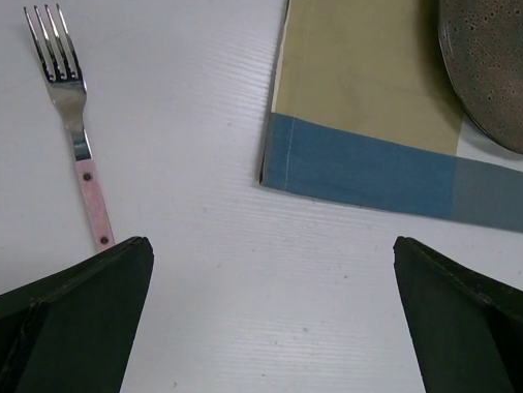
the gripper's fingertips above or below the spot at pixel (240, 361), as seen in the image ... Above.
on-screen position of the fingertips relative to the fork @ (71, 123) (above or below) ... Below.
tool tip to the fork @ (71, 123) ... 8.1in.
